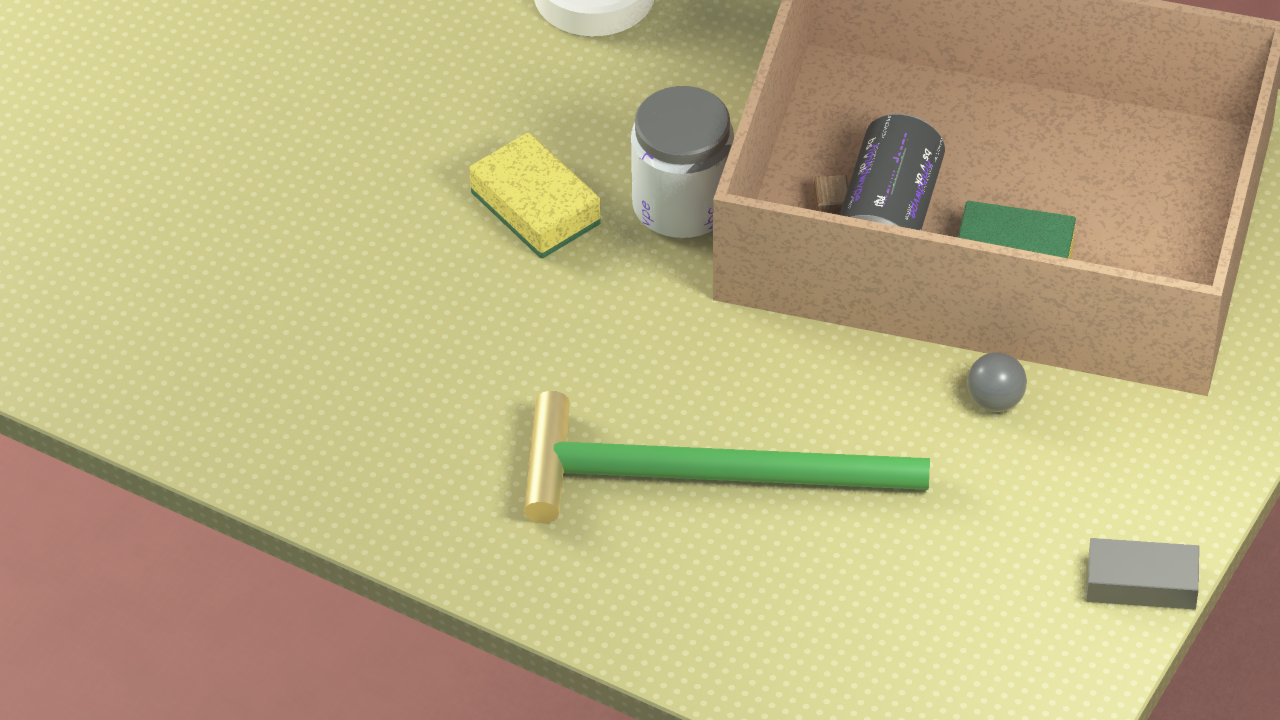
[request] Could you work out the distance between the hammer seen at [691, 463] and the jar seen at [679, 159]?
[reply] 26cm
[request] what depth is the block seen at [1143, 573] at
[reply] 338cm
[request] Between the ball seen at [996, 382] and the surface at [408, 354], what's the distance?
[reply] 47cm
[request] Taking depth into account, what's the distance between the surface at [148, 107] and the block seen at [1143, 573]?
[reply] 94cm
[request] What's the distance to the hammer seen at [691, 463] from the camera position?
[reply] 345cm
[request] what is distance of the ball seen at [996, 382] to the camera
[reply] 348cm
